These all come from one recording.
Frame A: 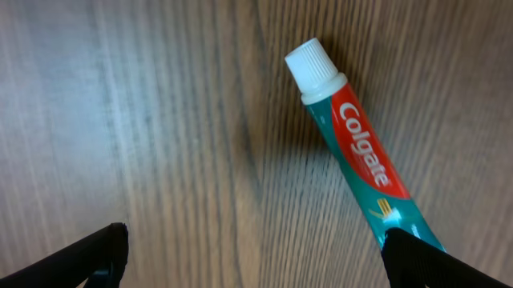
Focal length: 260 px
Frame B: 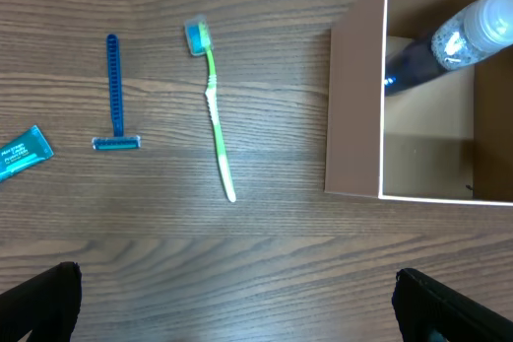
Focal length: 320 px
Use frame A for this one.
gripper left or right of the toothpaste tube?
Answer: left
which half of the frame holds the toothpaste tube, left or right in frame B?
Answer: left
